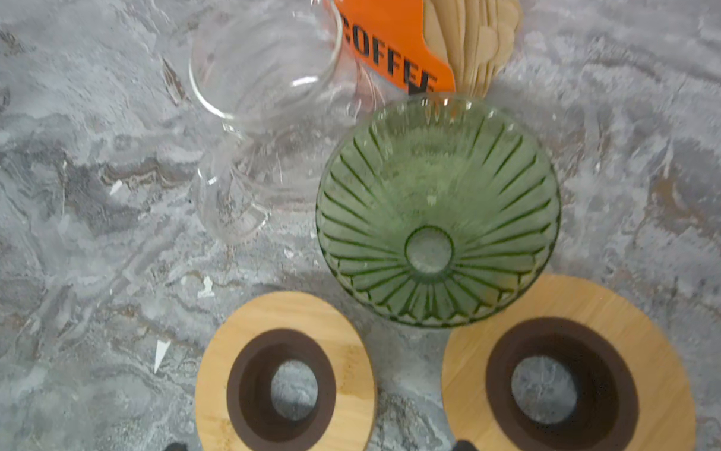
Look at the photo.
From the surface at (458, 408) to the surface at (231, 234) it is 6.8 inches.
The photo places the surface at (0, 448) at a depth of 9.5 inches.
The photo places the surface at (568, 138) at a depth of 9.9 inches.
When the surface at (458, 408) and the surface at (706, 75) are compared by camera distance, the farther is the surface at (706, 75).
